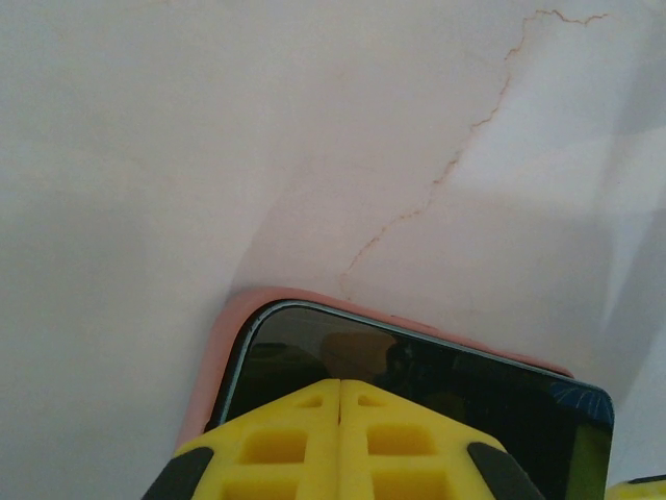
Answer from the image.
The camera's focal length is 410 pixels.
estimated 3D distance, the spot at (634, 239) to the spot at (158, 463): 236 mm.
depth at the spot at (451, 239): 137 mm.
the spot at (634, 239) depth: 211 mm.
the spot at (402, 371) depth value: 106 mm.
